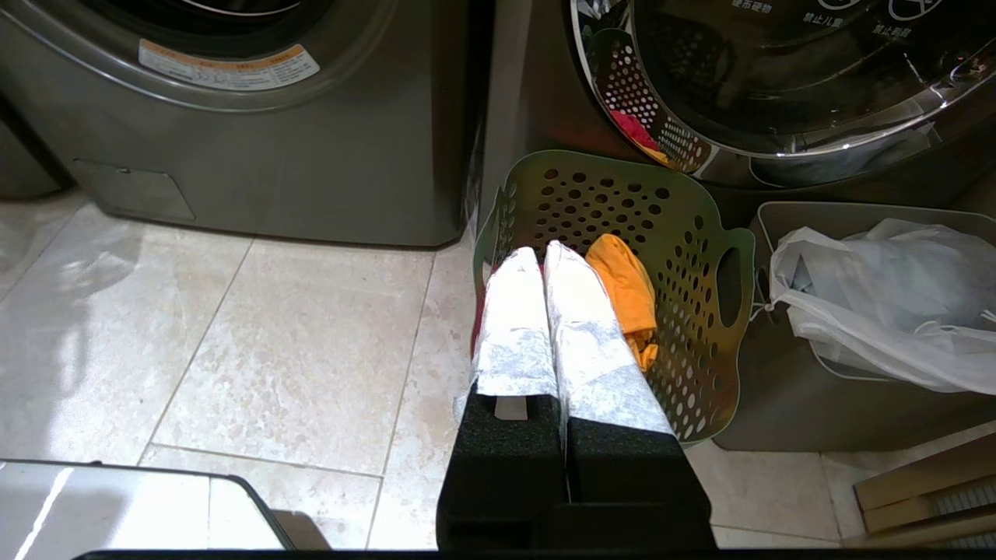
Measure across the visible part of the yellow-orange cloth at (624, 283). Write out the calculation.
Physical span: about 19.0 cm
Edge pixels: (601, 235), (658, 351)
Span in the image = sqrt((658 - 601)^2 + (351 - 235)^2) = 129 px
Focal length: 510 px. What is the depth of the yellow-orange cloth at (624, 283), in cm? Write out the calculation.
Distance from the camera = focal length * physical span / span in the image = 510 * 19.0 / 129 = 75.1 cm
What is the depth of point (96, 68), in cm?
64.8
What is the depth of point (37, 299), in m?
0.817
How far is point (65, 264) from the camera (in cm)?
85.4
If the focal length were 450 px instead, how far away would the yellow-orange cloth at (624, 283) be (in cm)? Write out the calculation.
Distance from the camera = focal length * physical span / span in the image = 450 * 19.0 / 129 = 66.3 cm
